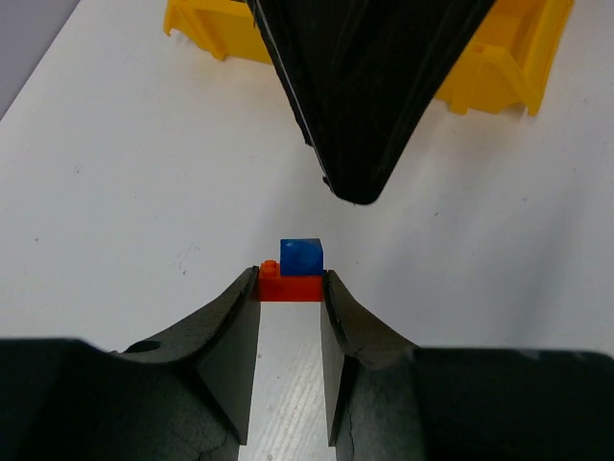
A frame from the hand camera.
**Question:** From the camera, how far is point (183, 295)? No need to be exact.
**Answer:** 33 centimeters

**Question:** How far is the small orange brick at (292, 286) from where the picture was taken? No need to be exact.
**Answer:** 14 centimeters

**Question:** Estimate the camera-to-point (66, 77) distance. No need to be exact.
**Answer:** 44 centimeters

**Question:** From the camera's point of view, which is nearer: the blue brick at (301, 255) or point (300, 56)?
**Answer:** point (300, 56)

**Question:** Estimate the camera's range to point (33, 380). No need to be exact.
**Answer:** 3 centimeters

